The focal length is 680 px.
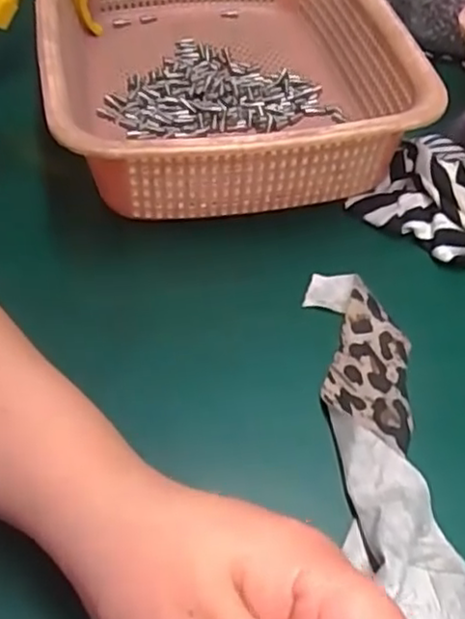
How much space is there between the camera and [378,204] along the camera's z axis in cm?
40.3

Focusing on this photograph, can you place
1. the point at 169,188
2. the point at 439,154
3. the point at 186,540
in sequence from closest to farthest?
1. the point at 186,540
2. the point at 169,188
3. the point at 439,154

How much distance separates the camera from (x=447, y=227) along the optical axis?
1.245ft

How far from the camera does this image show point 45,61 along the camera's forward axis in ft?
1.251

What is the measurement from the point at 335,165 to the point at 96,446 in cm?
21.1

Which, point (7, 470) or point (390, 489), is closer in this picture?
point (7, 470)

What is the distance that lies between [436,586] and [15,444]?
6.48 inches

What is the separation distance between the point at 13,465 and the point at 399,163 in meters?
0.286

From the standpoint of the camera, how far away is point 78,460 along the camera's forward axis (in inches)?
9.03

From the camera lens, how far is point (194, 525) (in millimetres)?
206

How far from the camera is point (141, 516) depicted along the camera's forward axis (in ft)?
0.694

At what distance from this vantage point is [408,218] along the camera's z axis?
392 mm

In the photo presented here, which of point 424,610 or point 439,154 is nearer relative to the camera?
point 424,610

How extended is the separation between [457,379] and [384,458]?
69mm

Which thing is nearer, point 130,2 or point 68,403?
point 68,403

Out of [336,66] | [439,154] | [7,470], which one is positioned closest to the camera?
[7,470]

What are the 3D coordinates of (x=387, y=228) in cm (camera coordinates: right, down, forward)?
(9.2, -4.8, 39.6)

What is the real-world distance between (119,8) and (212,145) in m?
0.299

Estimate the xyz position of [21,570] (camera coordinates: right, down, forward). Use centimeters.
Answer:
(-7.9, 9.8, 26.9)

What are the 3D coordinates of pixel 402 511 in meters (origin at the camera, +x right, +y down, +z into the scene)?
(0.066, 0.078, 0.267)

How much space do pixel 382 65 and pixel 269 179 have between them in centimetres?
13.4

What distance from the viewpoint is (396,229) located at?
1.294 feet

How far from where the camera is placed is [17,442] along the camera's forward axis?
0.770ft
